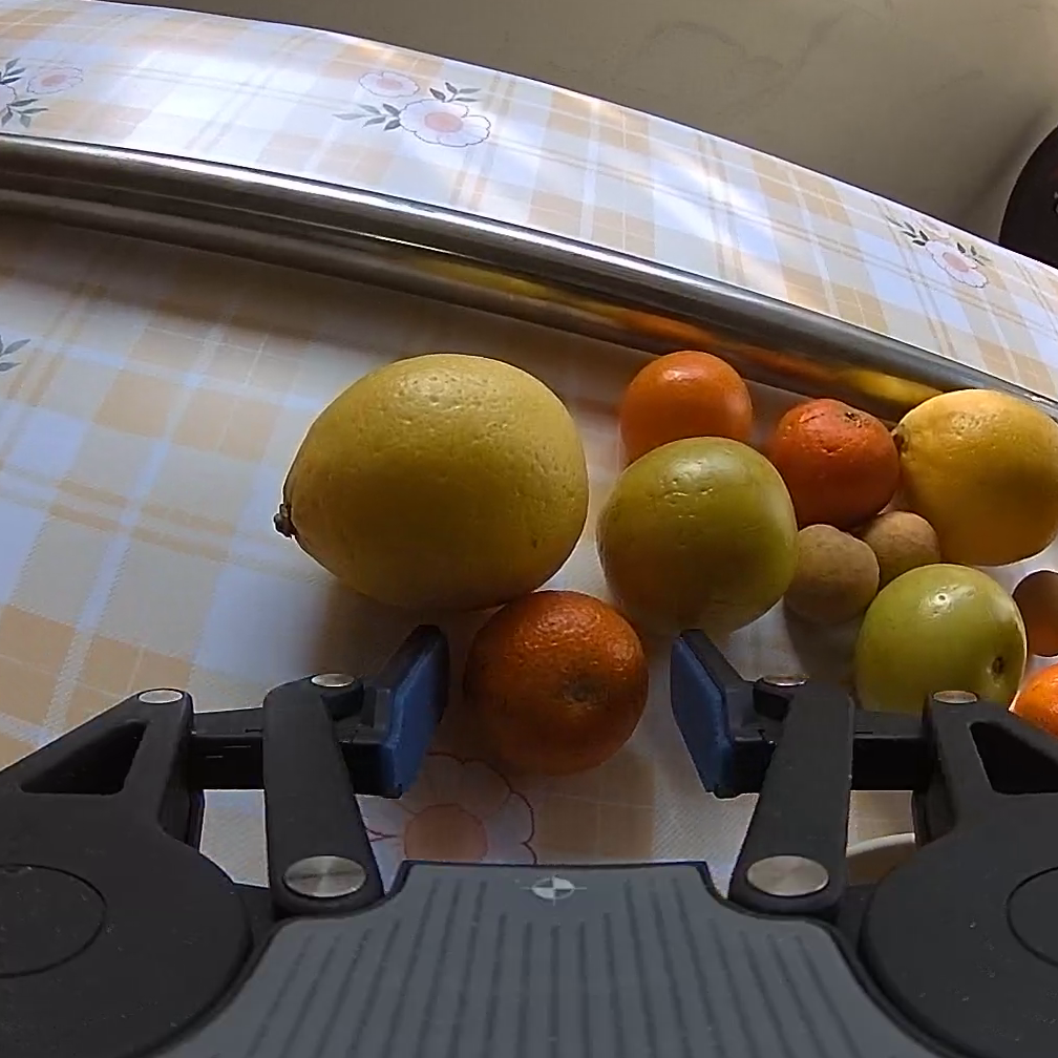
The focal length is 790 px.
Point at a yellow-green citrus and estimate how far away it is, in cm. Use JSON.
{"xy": [697, 535], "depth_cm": 17.2}
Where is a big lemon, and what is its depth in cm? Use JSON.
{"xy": [440, 481], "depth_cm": 15.3}
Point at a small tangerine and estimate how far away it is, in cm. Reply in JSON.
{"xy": [557, 675], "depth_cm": 15.1}
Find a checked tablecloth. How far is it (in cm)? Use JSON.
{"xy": [46, 486], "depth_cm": 17.2}
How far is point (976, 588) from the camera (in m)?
0.17
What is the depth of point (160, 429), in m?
0.19
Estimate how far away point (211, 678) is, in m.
0.16
